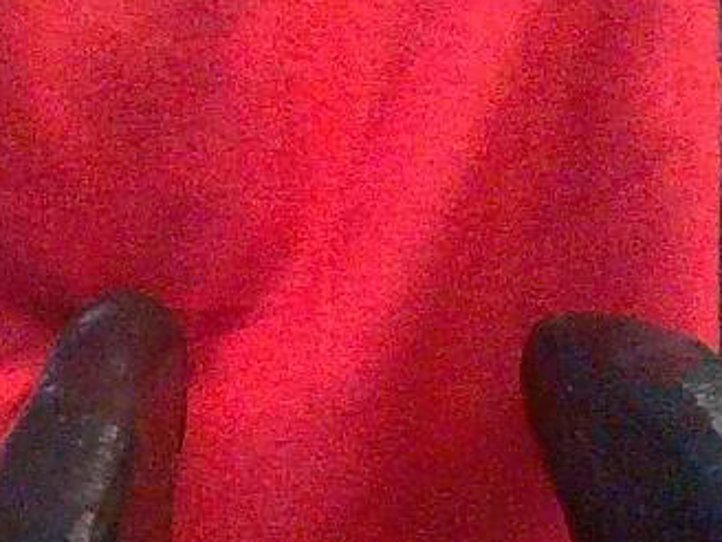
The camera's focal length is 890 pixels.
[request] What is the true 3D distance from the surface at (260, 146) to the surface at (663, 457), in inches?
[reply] ~2.2 in
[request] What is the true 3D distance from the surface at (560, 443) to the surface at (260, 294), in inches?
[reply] ~1.5 in
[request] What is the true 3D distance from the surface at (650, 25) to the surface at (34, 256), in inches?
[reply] ~3.2 in
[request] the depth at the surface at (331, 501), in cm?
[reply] It's about 10.2 cm away.
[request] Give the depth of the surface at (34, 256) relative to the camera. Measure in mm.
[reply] 94 mm.
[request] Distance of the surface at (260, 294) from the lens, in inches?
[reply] Looks like 4.1 in.
